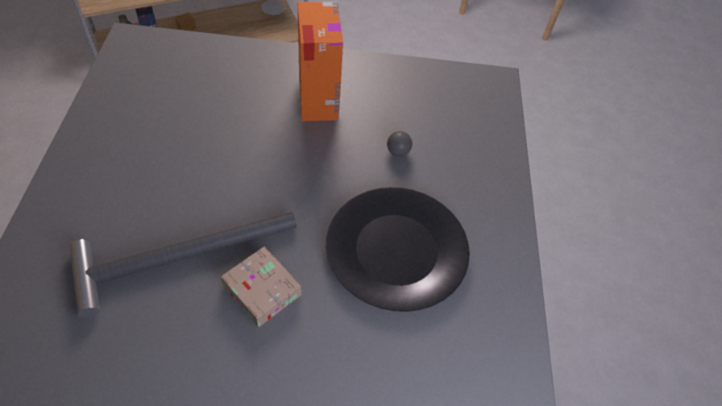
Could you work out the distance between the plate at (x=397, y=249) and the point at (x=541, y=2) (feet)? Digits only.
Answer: 7.2
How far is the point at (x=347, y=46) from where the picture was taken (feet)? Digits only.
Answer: 7.9
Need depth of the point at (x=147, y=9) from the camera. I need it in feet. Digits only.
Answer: 7.1
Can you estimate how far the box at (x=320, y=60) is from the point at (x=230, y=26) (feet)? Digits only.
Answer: 5.4
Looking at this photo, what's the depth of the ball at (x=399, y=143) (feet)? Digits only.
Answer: 3.1
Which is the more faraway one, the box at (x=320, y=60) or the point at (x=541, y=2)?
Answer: point at (x=541, y=2)
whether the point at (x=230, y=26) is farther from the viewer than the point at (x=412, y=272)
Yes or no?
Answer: Yes
